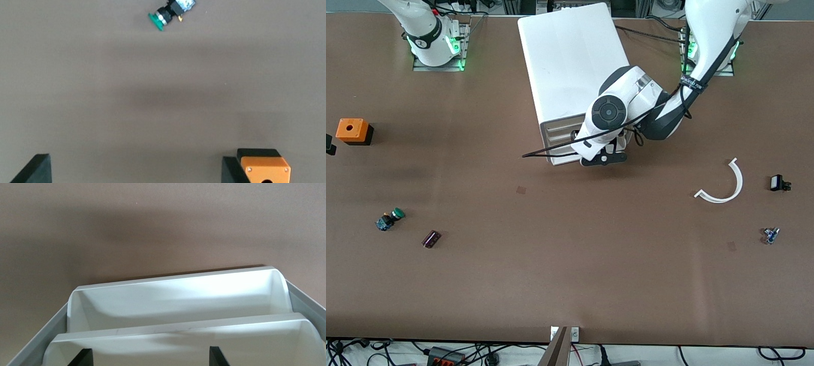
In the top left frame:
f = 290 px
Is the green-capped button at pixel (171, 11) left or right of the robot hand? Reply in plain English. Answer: Right, that's it.
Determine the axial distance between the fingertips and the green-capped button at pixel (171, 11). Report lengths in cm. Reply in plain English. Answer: Close to 34.0 cm.
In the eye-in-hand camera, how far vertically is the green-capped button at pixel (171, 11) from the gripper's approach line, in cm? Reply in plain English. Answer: Roughly 9.8 cm up.
